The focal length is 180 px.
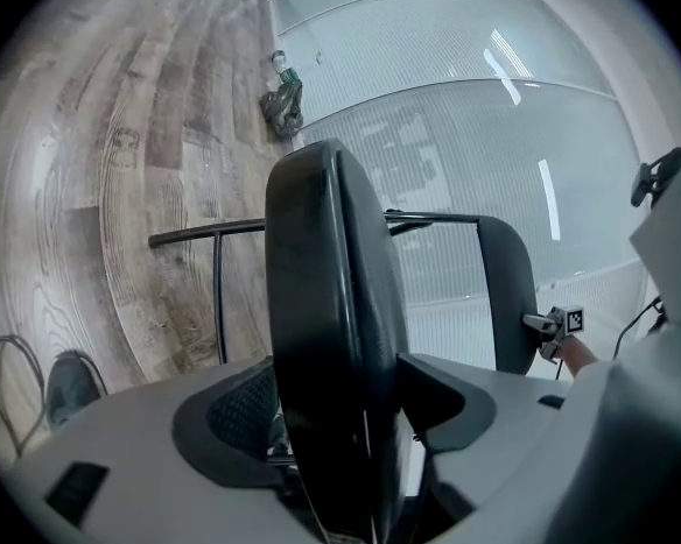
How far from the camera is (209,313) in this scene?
0.37 meters

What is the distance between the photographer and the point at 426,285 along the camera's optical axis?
2.671 feet

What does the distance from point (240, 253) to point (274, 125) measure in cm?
69.9

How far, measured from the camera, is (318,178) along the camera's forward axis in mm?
96

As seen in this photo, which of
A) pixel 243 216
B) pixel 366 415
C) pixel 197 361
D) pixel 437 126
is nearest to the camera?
pixel 366 415

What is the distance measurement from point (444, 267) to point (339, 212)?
841 mm

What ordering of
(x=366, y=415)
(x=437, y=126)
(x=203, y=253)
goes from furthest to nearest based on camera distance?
(x=437, y=126) → (x=203, y=253) → (x=366, y=415)

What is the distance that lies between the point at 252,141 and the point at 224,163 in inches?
8.92

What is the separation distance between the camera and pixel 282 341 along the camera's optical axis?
3.55 inches

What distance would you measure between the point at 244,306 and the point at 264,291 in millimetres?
94

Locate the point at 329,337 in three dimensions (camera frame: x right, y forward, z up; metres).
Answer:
(-0.005, 0.083, -0.032)

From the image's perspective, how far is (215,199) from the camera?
0.42 metres

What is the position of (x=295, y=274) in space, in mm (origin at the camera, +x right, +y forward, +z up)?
(-24, 93, -1)

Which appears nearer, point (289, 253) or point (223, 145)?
point (289, 253)

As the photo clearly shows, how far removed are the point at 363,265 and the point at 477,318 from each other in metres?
0.99

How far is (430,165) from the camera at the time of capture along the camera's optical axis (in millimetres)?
709

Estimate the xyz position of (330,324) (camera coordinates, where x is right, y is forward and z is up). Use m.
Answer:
(-0.005, 0.084, -0.026)

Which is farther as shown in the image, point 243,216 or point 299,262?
point 243,216

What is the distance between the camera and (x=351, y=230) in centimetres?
9.5

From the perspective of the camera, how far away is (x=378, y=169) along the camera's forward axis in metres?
0.80

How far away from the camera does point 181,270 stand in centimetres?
32.1

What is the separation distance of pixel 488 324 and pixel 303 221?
1065mm

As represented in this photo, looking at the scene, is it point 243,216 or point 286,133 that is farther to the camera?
point 286,133
